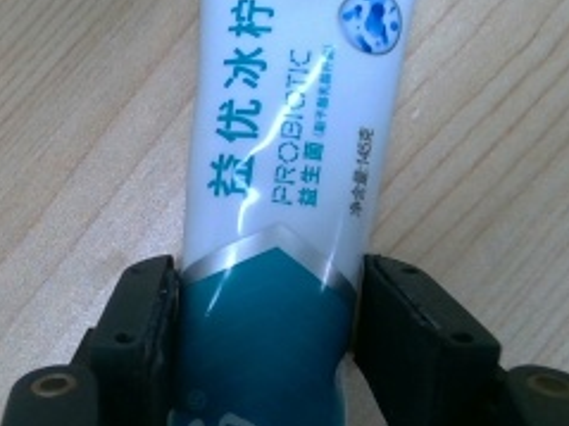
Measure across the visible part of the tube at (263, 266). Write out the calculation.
Real size ≈ 3.0 cm
Opposite edges: (181, 260), (359, 274)
Apparent size = √((359 − 181)² + (274 − 260)²) = 179 px
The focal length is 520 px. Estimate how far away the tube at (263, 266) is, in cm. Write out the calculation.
Depth = focal length × real size ÷ apparent size = 520 × 3.0 ÷ 179 = 8.7 cm
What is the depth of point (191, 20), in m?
0.112
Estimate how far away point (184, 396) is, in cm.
8.4
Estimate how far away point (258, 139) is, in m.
0.094
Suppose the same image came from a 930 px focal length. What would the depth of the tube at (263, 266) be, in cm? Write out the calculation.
Depth = focal length × real size ÷ apparent size = 930 × 3.0 ÷ 179 = 15.6 cm
